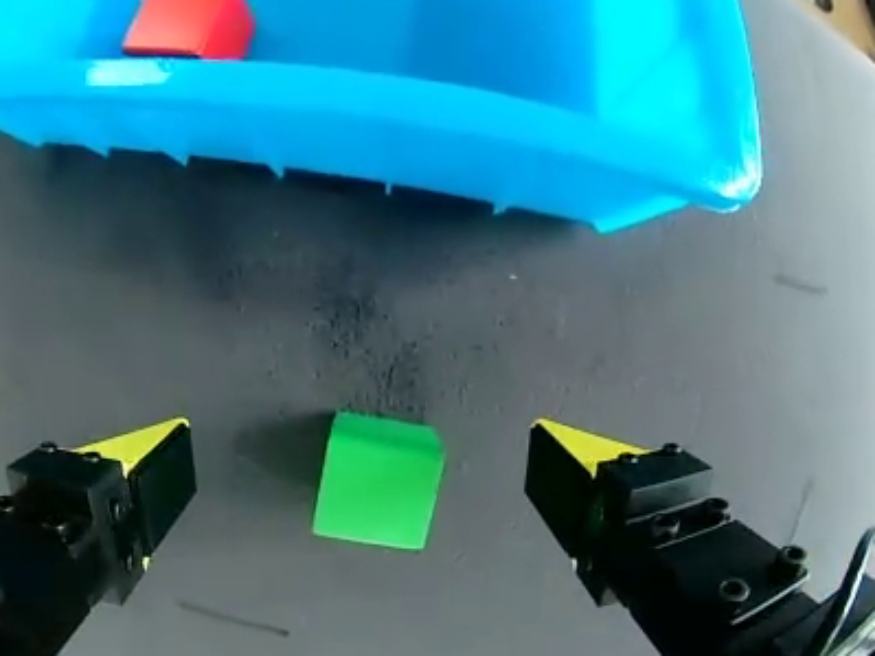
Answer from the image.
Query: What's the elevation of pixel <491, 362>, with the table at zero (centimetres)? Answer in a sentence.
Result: It's 0.0 cm up.
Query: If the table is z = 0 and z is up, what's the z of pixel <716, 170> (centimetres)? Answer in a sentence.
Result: Its height is 7.1 cm.
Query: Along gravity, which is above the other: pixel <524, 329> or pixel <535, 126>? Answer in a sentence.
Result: Pixel <535, 126> is higher.
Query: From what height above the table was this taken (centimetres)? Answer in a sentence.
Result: The camera is at 14.2 cm.
